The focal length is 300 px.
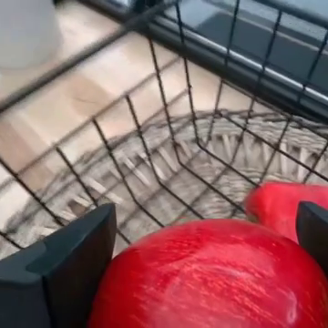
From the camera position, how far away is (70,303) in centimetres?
7.2

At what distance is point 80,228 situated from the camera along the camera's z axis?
3.25 inches

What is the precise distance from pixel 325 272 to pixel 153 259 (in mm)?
47

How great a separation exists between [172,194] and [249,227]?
164 mm

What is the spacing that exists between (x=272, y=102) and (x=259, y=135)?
0.055 m

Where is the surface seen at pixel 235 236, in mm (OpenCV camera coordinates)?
(19, 19, 78)

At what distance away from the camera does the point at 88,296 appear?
0.269 ft

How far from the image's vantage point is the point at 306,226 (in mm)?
91

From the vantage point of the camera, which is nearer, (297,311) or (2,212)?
(297,311)

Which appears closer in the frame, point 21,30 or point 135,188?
point 135,188

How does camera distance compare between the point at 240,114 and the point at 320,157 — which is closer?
the point at 320,157

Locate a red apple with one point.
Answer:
(216, 272)

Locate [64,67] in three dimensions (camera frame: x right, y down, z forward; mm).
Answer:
(-49, -48, 147)

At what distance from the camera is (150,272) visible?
0.072 meters

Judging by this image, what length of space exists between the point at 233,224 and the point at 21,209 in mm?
229

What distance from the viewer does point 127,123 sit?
30.4 centimetres

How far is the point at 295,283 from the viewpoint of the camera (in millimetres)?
67

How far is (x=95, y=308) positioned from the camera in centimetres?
7.7
